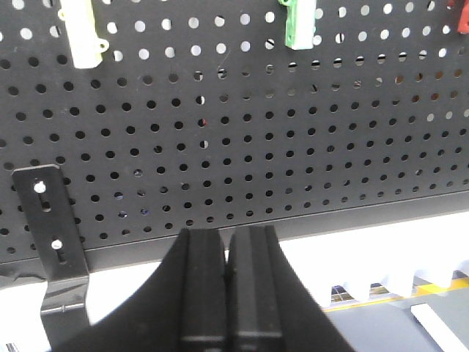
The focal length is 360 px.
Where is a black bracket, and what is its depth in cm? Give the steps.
Pixel: (39, 186)
Edges: (39, 257), (82, 249)
Size in the image = √((82 - 39)² + (257 - 249)²) = 44 px
Real size ≈ 3.2 cm
Distance = focal length · real size / size in the image = 360 · 3.2 / 44 = 26.2 cm
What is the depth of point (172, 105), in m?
0.244
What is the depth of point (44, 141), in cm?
23.9
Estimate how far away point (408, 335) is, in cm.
117.4
